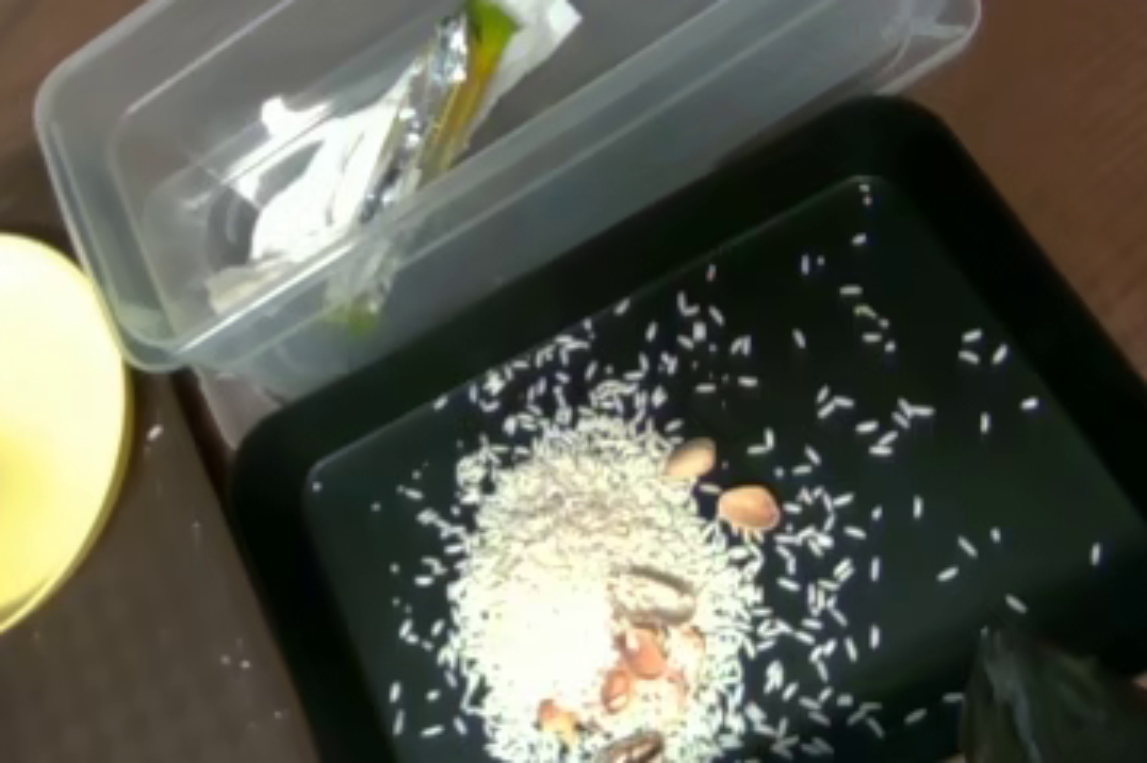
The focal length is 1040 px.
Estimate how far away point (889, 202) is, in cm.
35.6
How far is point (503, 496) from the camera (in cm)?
37.2
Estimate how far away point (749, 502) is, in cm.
34.2
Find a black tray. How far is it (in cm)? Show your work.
Position in the image: (1129, 560)
Endpoints: (305, 697), (1107, 339)
Span in pixels = √((1107 - 305)² + (697 - 339)²) = 878 px
Actual span ≈ 28.0 cm
Depth = focal length · actual span / span in pixels = 1040 · 28.0 / 878 = 33.2 cm
